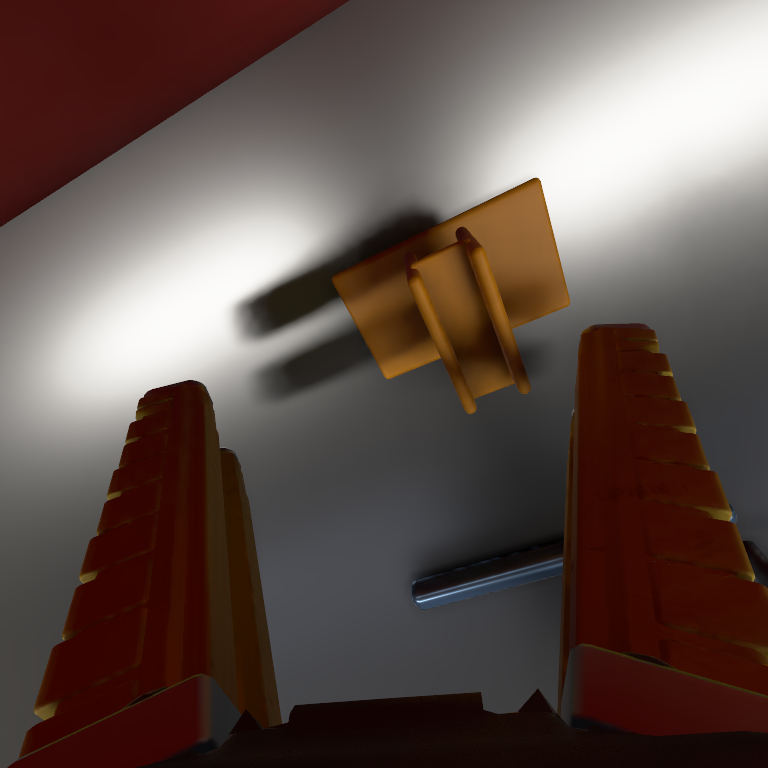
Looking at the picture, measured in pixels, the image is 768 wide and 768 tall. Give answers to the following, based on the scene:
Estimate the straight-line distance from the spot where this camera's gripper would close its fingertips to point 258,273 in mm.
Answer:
72

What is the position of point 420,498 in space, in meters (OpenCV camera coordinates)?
(0.020, 0.061, 0.219)

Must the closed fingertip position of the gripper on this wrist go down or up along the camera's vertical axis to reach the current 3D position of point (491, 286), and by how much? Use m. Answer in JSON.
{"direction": "up", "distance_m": 0.034}

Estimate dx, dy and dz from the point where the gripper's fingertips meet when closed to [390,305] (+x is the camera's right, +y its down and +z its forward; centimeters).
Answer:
(-0.1, -3.8, 1.2)

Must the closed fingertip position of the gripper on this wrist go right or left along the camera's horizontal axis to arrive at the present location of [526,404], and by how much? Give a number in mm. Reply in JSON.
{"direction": "right", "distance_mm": 62}

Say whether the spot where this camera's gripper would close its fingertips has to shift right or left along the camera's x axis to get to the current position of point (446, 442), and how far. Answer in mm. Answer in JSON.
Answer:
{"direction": "right", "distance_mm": 27}

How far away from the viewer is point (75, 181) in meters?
0.14

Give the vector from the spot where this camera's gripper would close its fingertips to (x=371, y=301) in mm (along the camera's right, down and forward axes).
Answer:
(-8, -39, 11)

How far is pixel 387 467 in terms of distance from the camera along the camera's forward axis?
208 mm

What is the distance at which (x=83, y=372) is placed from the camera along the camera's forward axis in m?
0.18

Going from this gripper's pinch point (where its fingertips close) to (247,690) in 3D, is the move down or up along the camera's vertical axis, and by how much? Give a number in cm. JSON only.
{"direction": "down", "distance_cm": 5.4}

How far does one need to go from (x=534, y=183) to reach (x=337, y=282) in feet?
0.25

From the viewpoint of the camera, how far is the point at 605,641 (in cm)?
5.4

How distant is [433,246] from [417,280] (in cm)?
4.3

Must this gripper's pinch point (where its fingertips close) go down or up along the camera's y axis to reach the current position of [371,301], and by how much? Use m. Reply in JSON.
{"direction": "up", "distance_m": 0.039}

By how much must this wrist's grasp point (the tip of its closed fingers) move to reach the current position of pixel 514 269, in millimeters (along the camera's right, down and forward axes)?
(45, -50, 5)

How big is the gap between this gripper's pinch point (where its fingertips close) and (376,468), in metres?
0.07

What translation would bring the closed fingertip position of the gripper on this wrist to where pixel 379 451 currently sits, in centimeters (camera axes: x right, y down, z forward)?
(-0.6, 2.6, 5.6)

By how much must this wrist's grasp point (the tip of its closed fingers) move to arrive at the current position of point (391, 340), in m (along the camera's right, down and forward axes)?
(0.000, -0.025, 0.020)
